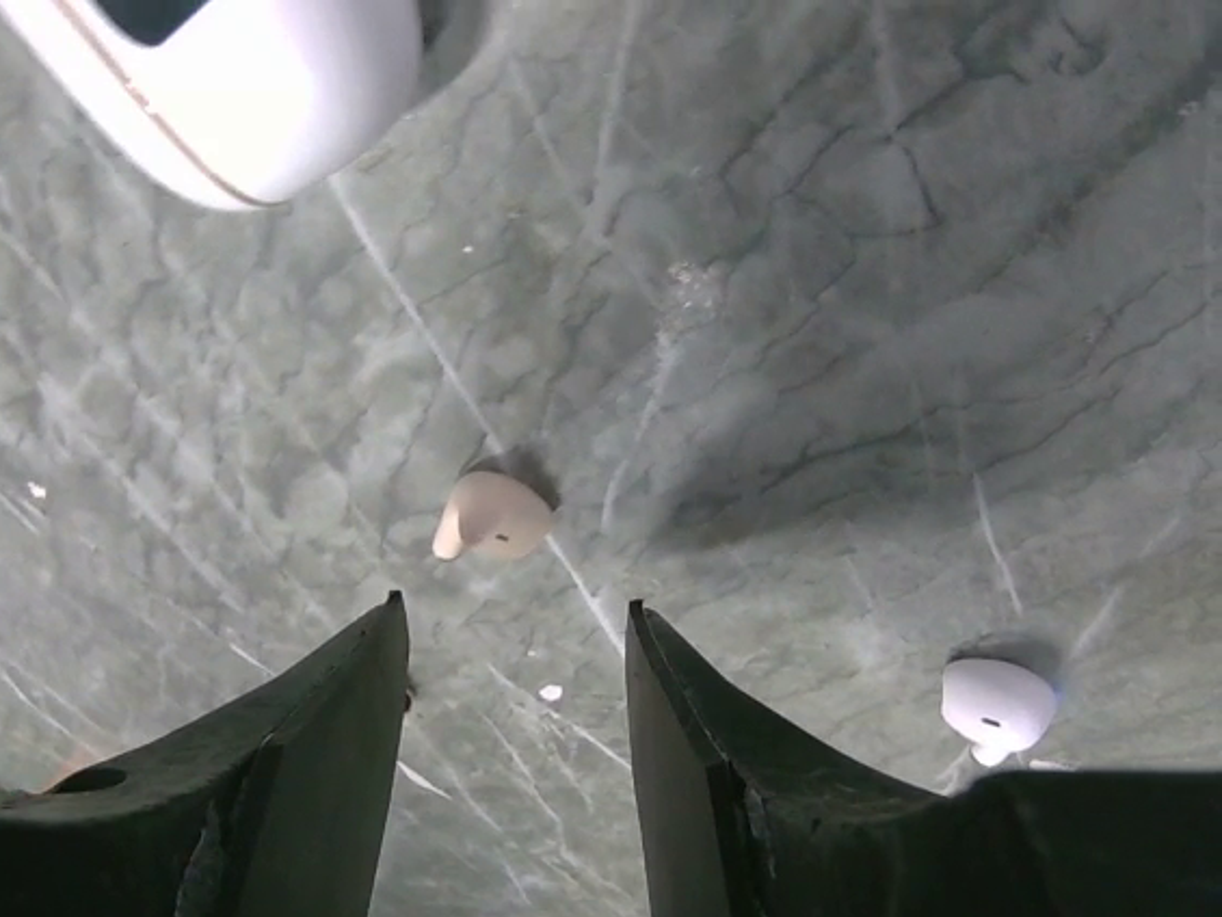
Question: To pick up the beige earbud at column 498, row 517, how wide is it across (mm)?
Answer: 21 mm

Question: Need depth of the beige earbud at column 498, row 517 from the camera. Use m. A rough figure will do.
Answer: 0.16 m

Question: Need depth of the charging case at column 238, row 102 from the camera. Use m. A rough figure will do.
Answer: 0.09 m

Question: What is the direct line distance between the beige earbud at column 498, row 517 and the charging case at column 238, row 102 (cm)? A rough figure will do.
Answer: 8 cm

